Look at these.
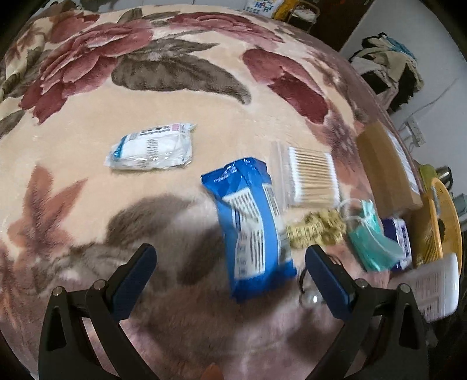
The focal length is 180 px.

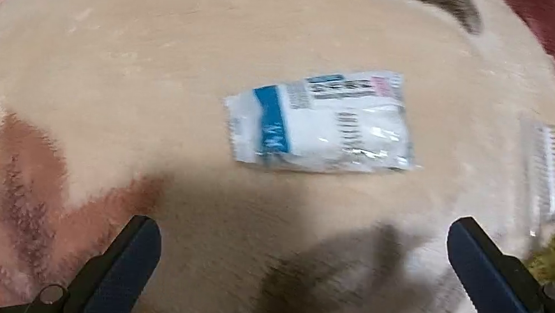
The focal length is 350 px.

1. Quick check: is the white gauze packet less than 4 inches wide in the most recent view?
yes
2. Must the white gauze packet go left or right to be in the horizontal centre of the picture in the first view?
right
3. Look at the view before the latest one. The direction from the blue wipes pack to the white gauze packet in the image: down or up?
up
